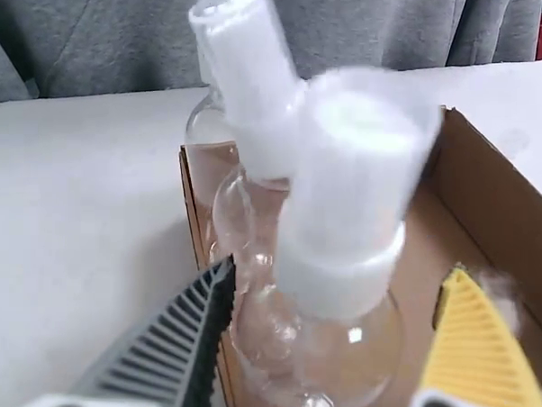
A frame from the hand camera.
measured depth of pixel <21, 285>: 26 centimeters.
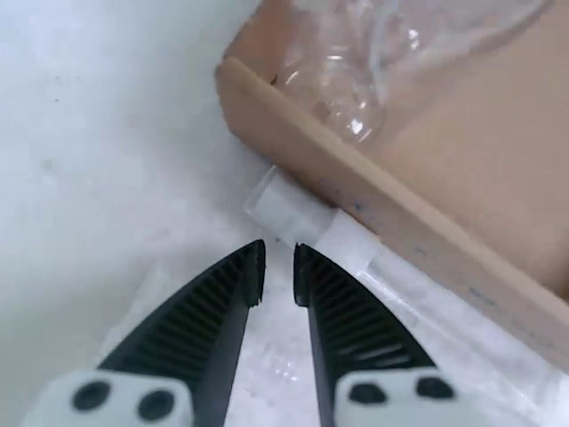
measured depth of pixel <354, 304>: 11 centimeters.
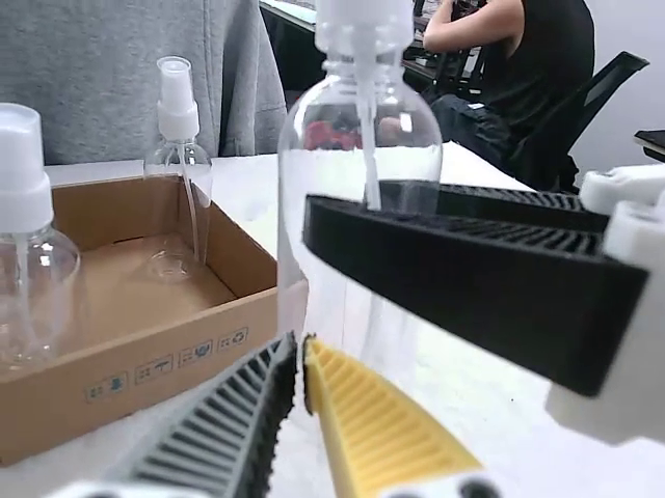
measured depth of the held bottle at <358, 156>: 12 centimeters.
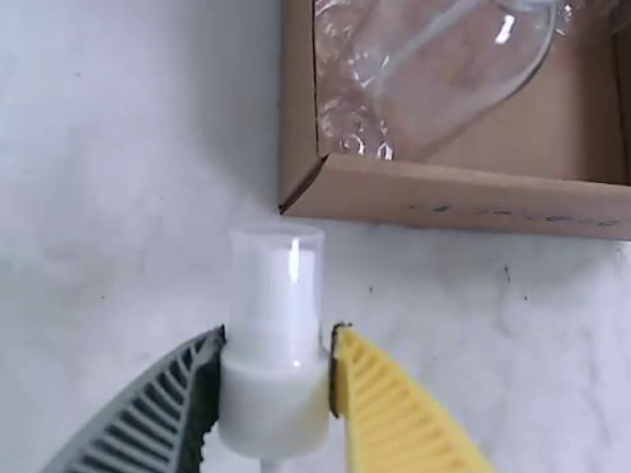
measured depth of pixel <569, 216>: 24 centimeters.
